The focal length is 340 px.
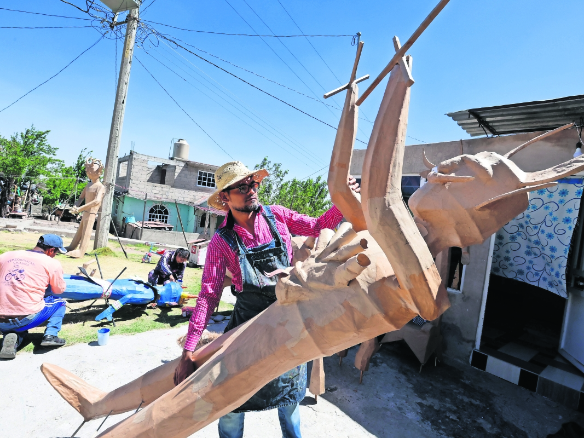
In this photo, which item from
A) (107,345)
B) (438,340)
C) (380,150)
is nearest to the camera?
(380,150)

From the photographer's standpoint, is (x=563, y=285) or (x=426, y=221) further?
(x=563, y=285)

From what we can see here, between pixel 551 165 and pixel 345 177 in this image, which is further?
pixel 551 165

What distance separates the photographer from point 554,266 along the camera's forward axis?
4.18m

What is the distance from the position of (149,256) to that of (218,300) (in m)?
7.33

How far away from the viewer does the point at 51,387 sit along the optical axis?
9.38 ft

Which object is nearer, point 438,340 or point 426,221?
point 426,221

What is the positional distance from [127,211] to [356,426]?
1704 centimetres

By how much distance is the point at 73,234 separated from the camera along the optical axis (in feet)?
37.9

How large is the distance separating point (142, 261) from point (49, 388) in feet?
18.9

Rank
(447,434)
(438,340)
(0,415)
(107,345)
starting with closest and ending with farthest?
1. (0,415)
2. (447,434)
3. (107,345)
4. (438,340)

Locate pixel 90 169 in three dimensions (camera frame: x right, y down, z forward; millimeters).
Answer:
(-5182, -1271, 8533)

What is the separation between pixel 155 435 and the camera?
4.99 ft

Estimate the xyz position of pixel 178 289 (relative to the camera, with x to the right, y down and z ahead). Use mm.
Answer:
(-1792, 1116, 5261)

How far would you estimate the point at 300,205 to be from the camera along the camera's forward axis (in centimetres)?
1375

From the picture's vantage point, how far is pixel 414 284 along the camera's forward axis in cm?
103

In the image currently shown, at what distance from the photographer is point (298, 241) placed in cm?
248

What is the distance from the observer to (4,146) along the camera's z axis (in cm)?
1743

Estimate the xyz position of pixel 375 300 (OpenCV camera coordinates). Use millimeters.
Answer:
(292, 289, 1202)

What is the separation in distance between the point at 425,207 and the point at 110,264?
7.76 metres

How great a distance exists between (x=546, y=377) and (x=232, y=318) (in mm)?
4174

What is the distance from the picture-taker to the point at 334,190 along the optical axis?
4.28 feet

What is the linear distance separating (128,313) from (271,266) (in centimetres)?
386
